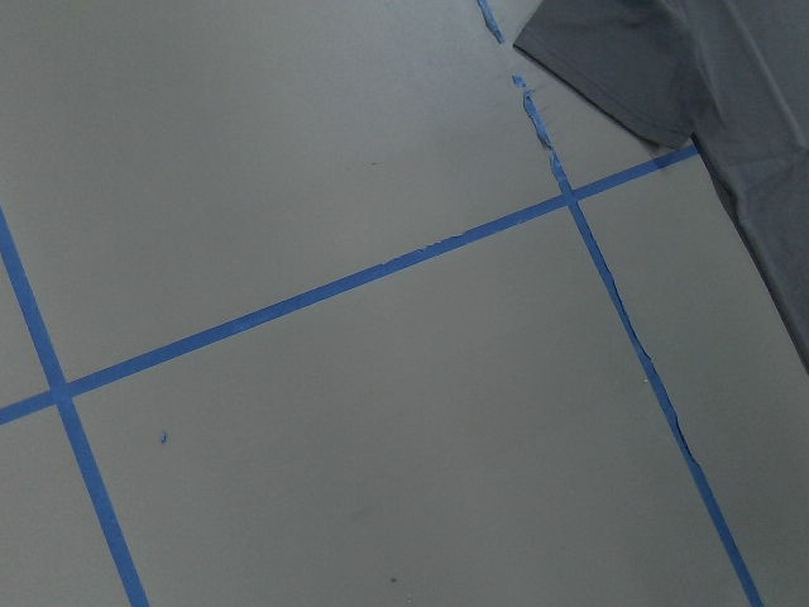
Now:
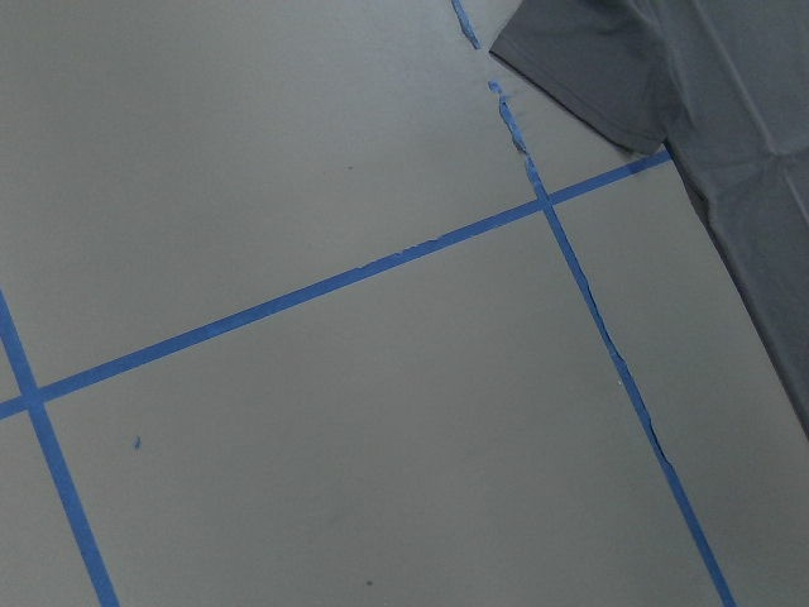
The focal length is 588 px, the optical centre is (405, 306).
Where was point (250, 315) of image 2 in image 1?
[275, 311]
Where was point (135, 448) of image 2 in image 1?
[162, 443]
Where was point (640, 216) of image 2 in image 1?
[666, 212]
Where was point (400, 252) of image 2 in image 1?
[423, 248]
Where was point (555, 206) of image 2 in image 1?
[580, 202]
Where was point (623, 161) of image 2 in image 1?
[650, 155]
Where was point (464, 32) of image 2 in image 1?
[488, 26]
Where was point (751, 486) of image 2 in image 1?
[780, 486]
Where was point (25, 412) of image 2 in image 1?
[54, 407]
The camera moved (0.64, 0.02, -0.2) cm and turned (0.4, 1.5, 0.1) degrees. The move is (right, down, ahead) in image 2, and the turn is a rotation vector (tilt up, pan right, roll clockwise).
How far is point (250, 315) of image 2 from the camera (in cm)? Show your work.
Match in image 1: (275, 311)
Lens distortion: small
Without the rotation = (275, 311) rotated by (-0.4, -1.5, -0.1) degrees = (259, 315)
Disparity in x = 259 - 250 = 9 px, too small to triangulate
Depth ≈ 42.1 cm
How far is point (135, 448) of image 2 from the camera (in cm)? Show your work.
Match in image 1: (162, 443)
Lens distortion: small
Without the rotation = (162, 443) rotated by (-0.4, -1.5, -0.1) degrees = (144, 449)
Disparity in x = 144 - 135 = 9 px, too small to triangulate
Depth ≈ 39.0 cm
